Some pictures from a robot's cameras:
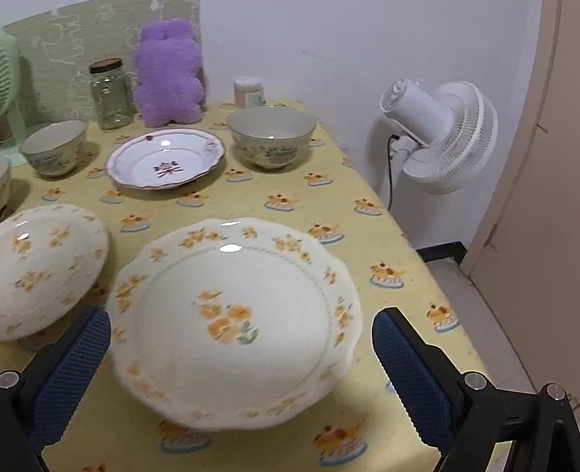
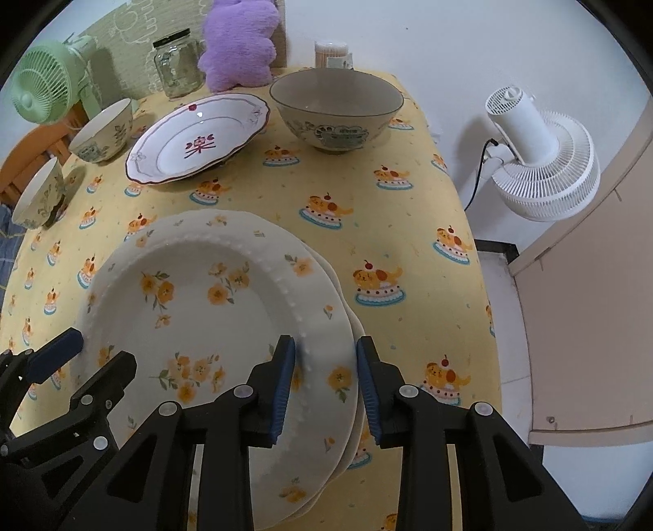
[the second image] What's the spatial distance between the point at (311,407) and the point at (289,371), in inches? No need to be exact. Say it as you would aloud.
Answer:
one inch
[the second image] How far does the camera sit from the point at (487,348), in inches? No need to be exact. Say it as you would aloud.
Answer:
six inches
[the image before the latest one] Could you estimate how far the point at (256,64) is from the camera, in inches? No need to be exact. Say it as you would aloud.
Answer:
twenty-six inches
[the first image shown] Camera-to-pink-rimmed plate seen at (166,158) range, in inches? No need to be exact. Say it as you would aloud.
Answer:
nineteen inches
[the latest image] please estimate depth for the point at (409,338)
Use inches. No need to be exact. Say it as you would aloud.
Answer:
six inches
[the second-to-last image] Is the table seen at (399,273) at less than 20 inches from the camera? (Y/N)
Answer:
Y
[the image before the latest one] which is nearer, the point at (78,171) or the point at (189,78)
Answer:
the point at (78,171)
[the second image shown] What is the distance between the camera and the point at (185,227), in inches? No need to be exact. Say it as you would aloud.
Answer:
six inches
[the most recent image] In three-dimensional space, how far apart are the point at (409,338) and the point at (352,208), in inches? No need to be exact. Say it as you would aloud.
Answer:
five inches
